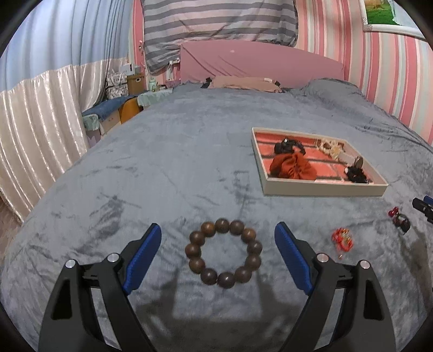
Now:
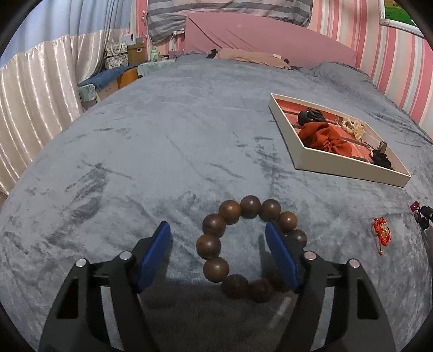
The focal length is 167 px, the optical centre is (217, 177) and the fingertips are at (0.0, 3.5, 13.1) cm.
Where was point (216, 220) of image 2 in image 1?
[198, 234]
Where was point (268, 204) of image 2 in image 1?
[234, 224]
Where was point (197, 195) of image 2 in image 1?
[187, 218]
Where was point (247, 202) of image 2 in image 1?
[219, 223]
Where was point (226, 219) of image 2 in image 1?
[205, 234]
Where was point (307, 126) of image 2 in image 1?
[276, 158]
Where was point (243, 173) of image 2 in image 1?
[220, 202]
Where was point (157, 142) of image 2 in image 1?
[158, 180]
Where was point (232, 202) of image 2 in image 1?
[208, 223]
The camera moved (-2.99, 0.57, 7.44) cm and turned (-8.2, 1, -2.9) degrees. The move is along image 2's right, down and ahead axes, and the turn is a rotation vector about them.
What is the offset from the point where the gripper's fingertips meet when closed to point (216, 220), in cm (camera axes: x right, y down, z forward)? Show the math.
Same point in image 1: (198, 234)
Lens distortion: too large to triangulate
Estimated depth ≈ 13.3 cm
Right of the camera = (x - centre x) · depth / focal length = (216 - 217) · 13.3 / 167 = -0.1 cm
Down from the camera = (y - centre y) · depth / focal length = (220 - 177) · 13.3 / 167 = 3.4 cm
Offset = (right, down, depth) - fingertips = (-0.1, 3.4, 13.3) - (0.0, 3.5, 13.1) = (-0.1, -0.1, 0.2) cm
Between the fingers? yes
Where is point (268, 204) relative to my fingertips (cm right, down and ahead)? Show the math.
Same point in image 1: (234, 224)
Lens distortion: small
Without the rotation = (234, 224) rotated by (8.2, -1, 2.9) degrees = (229, 200)
Parallax in x = 229 - 268 = -39 px
Pixels from centre = 229 - 217 = 12 px
Depth = (focal length · move right - pixels from centre · move ahead) / parallax = (167 · (-2.99) - 12 · 7.44) / (-39) = (-499.33 - 89.28) / (-39) = -588.61 / (-39) = 15.1 cm
Right of the camera ≈ 4.8 cm
Down from the camera ≈ 2.6 cm
Offset = (right, down, depth) - fingertips = (4.8, 2.6, 15.1) - (0.0, 3.5, 13.1) = (4.8, -0.9, 2.0) cm
Between the fingers? no
